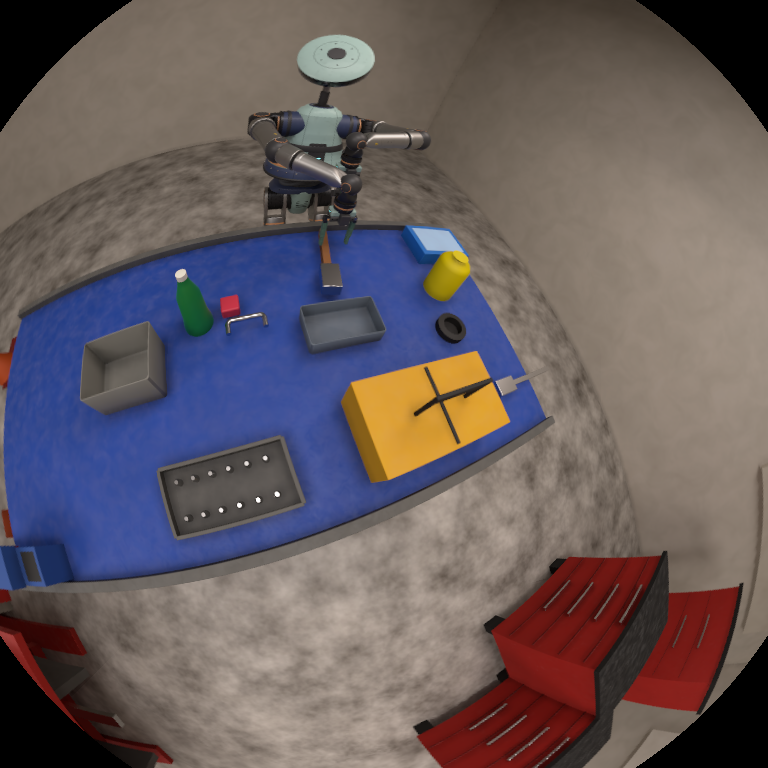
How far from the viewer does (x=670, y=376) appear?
1.72 metres

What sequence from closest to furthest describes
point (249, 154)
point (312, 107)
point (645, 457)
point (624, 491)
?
1. point (312, 107)
2. point (645, 457)
3. point (624, 491)
4. point (249, 154)

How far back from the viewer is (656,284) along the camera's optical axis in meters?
1.64

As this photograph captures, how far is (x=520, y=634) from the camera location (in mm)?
1024

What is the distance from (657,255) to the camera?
1.53 m

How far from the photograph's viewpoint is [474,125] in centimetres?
272.5

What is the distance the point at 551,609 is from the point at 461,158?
5432 millimetres

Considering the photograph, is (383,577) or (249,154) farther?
(249,154)

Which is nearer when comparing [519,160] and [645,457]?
[645,457]

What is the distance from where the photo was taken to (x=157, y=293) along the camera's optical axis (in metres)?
0.63

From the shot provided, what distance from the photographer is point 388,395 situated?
1.983 feet

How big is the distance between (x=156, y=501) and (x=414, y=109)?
5.68m

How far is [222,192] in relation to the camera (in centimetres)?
202.8

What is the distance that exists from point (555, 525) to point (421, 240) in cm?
228.9

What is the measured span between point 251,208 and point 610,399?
4.30m

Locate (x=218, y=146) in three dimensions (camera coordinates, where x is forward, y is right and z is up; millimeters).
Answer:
(2391, -2363, 3392)

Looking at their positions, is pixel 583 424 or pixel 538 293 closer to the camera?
pixel 583 424

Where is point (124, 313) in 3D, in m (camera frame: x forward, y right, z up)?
(0.568, -0.804, 0.218)

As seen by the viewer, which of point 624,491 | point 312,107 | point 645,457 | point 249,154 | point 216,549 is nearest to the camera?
point 216,549

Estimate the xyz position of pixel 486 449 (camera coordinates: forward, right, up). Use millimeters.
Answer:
(786, 312, -199)

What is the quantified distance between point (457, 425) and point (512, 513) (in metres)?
1.55

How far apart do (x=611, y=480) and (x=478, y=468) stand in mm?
2836

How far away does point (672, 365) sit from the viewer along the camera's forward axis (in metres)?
1.68
